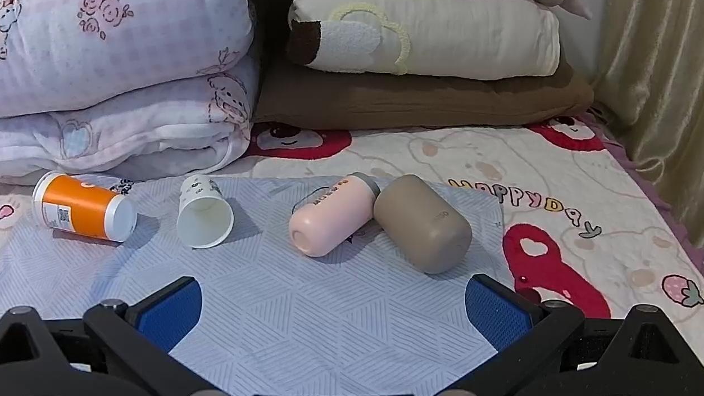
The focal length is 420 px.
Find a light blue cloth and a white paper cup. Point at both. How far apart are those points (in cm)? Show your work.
Light blue cloth: pixel (354, 321), depth ≈ 42.3 cm
White paper cup: pixel (204, 212), depth ≈ 48.1 cm
Difference in the image plane ≈ 20.5 cm
Depth difference = 48.1 − 42.3 = 5.8 cm
Distance = √(difference in the image plane² + depth difference²) = √(20.5² + 5.8²) = 21.3 cm
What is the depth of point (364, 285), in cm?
46.1
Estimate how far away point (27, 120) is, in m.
0.56
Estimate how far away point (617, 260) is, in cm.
50.5
